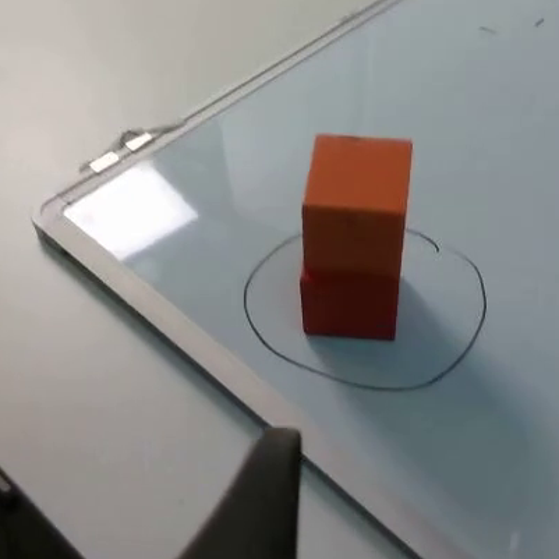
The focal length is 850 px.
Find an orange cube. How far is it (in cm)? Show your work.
Location: (357, 183)
Endpoints: (349, 271), (360, 137)
Apparent span = √((360 - 349)² + (271 - 137)²) = 134 px
Actual span ≈ 6.6 cm
Depth = focal length · actual span / apparent span = 850 · 6.6 / 134 = 41.9 cm
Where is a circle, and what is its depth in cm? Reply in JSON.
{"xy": [441, 318], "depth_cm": 47.0}
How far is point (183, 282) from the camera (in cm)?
49.4
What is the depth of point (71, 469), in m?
0.421
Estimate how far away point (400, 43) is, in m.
0.649
